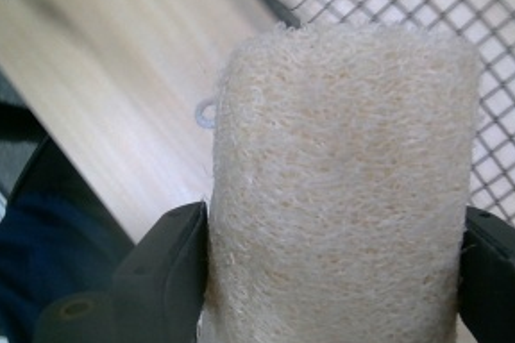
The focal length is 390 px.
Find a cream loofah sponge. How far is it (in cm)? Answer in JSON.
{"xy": [340, 206], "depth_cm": 6.9}
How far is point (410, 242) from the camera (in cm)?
7.2
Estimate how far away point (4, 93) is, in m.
1.173
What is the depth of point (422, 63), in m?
0.065
